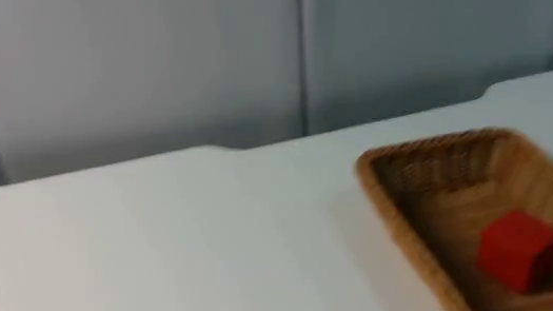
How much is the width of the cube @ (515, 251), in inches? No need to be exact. Approx. 3 in
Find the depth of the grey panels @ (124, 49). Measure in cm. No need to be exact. Approx. 77 cm
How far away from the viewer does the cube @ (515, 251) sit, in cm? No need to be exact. Approx. 58 cm
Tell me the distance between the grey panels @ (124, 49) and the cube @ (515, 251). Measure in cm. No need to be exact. Approx. 49 cm
